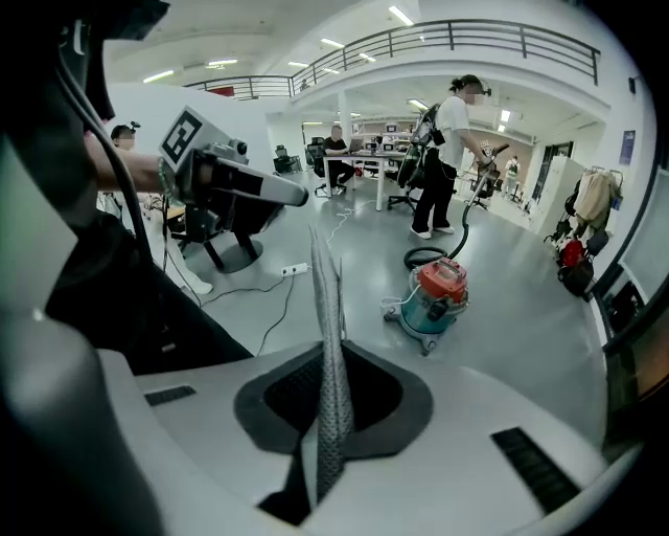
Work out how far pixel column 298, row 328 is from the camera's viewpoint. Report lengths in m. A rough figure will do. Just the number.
1.0
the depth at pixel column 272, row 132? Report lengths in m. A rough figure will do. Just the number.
5.2
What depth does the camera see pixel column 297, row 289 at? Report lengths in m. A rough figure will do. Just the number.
1.2
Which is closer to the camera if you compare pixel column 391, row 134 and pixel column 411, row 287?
pixel column 411, row 287
